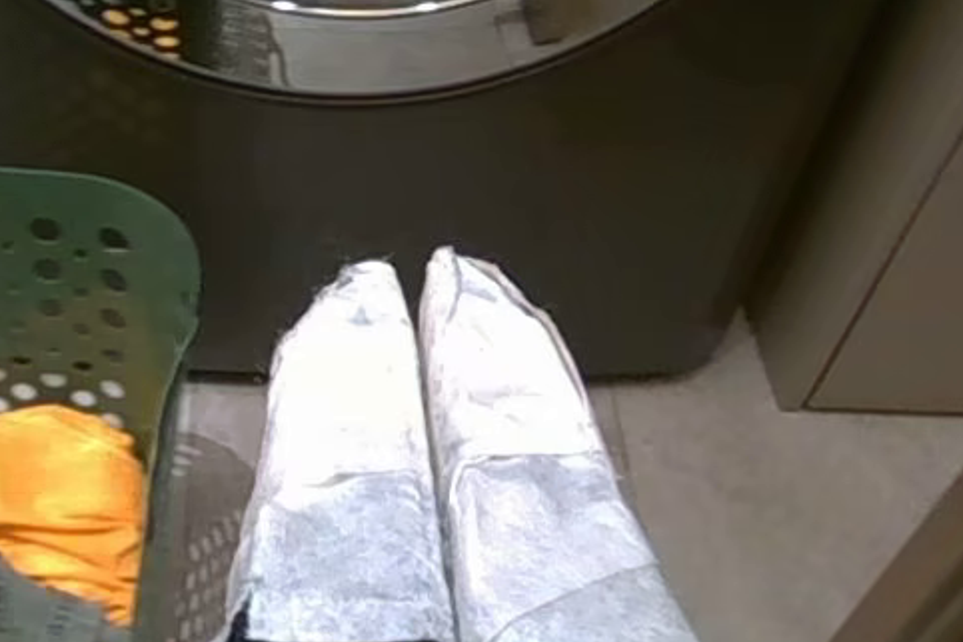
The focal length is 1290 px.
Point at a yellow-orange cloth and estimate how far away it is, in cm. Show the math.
Location: (48, 505)
Endpoints: (24, 572), (100, 420)
Span in the image = √((100 - 24)² + (572 - 420)²) = 170 px
Physical span ≈ 10.8 cm
Distance from the camera = focal length × physical span / span in the image = 1290 × 10.8 / 170 = 82.0 cm
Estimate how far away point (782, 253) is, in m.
1.005
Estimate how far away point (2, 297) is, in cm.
80.6
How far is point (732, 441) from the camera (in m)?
1.012
